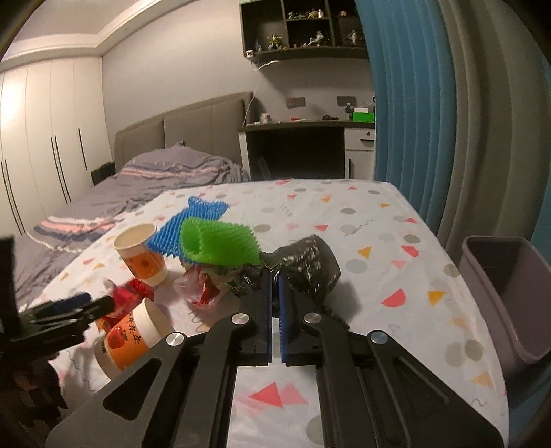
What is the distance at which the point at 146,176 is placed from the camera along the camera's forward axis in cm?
150.2

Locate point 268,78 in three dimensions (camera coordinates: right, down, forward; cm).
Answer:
(-5.1, -134.1, 160.1)

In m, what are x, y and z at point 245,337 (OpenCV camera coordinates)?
(-0.011, 0.044, 0.074)

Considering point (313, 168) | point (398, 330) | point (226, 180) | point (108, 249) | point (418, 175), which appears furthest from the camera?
point (313, 168)

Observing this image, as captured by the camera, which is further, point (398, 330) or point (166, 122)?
point (166, 122)

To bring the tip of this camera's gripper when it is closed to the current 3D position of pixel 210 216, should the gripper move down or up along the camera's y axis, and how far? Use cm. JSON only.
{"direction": "up", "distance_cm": 5.0}

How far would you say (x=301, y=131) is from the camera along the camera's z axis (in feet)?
4.925

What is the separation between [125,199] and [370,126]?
5.414 ft

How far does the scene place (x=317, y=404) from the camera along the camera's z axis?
0.421 ft

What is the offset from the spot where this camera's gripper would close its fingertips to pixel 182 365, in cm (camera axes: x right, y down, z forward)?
(-3.3, 1.2, -7.2)

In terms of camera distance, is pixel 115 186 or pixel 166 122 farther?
pixel 166 122

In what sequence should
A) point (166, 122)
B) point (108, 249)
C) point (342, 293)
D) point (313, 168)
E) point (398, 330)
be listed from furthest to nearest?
point (166, 122) → point (313, 168) → point (108, 249) → point (342, 293) → point (398, 330)

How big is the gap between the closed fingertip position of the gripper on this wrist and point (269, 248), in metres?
0.214

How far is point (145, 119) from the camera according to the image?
1.927m

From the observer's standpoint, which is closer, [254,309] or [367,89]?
[254,309]

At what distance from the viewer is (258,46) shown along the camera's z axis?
1329 millimetres

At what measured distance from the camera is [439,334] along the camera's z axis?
0.156 metres

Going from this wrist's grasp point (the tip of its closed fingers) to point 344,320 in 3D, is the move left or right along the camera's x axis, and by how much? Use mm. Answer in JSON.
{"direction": "right", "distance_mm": 75}

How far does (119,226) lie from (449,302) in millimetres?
736

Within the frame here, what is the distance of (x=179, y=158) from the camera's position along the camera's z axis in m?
1.595

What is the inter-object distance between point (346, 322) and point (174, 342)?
0.623 ft

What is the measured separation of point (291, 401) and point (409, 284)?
205 millimetres

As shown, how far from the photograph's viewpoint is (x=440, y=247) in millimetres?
283

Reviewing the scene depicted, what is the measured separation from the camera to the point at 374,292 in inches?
9.24

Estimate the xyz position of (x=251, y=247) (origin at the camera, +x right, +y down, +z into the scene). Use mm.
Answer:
(-29, 29, 272)

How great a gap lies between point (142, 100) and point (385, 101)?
248.9 cm

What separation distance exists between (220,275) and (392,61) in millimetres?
1109
